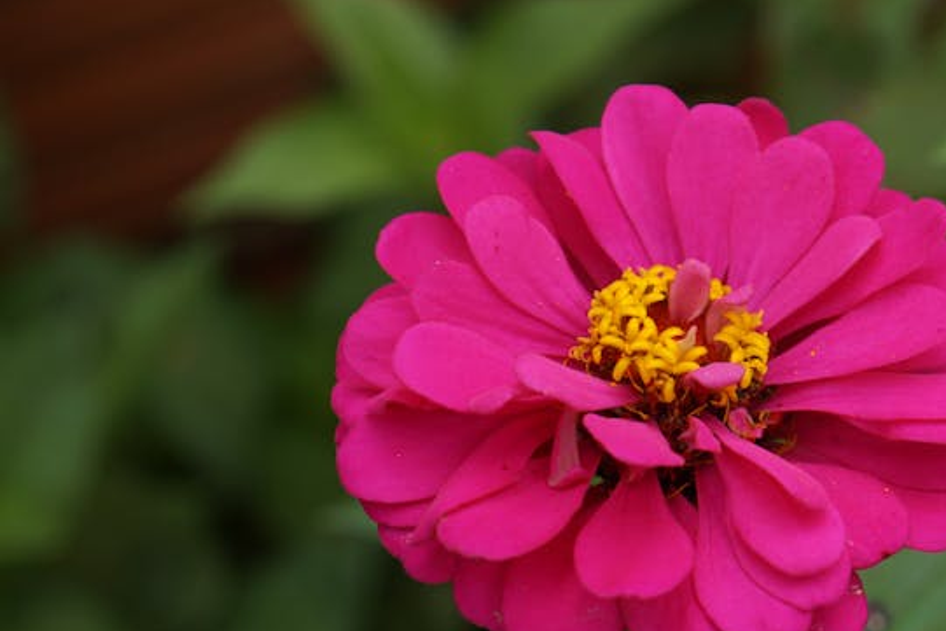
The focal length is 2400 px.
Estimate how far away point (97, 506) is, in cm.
50.2
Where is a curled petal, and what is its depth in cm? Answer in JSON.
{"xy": [633, 544], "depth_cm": 26.7}
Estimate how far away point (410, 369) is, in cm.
26.6
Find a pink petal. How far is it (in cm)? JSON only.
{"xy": [889, 397], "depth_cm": 27.6}
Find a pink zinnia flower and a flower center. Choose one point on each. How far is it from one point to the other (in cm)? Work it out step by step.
Pink zinnia flower: pixel (674, 390), depth ≈ 29.0 cm
Flower center: pixel (674, 336), depth ≈ 29.0 cm
Offset across the image ≈ 0.7 cm
Depth offset = 29.0 − 29.0 = 0.0 cm
Total distance = √(offset across the image² + depth offset²) = √(0.7² + 0.0²) = 0.7 cm
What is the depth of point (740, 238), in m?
0.30
